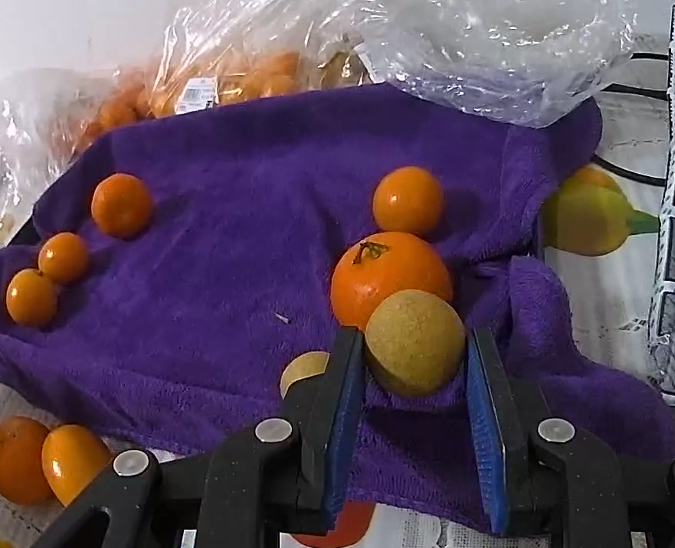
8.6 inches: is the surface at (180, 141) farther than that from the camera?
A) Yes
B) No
A) Yes
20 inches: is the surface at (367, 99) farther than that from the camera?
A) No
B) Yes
A) No
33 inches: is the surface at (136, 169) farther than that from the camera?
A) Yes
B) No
B) No
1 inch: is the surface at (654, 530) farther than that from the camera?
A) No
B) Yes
B) Yes
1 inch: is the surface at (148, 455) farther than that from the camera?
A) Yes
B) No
A) Yes
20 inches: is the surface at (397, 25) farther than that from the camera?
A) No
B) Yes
A) No
